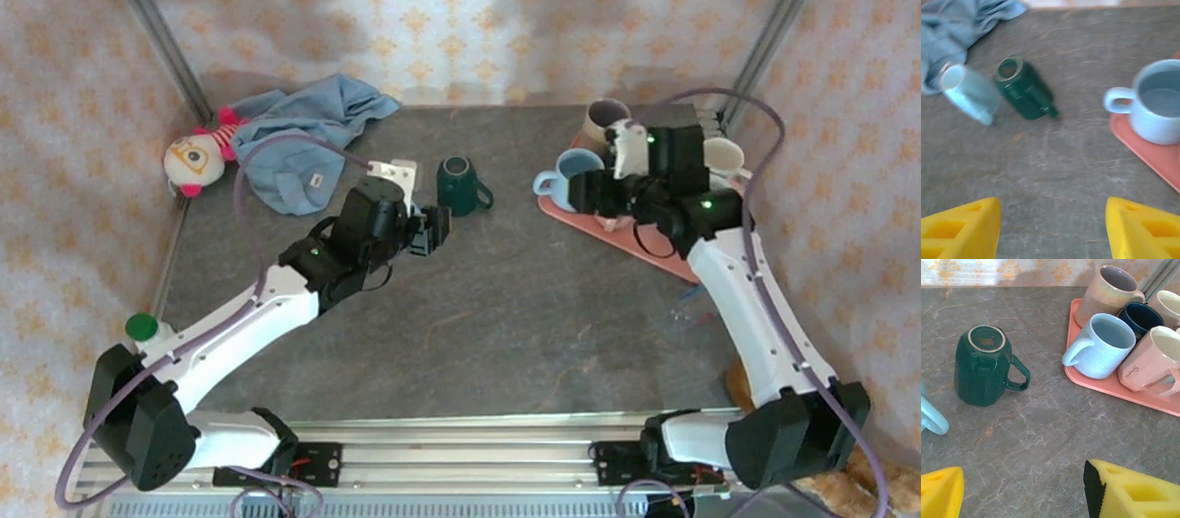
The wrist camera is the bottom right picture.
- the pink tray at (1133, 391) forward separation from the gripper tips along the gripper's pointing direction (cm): 32.6
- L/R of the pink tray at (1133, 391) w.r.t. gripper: right
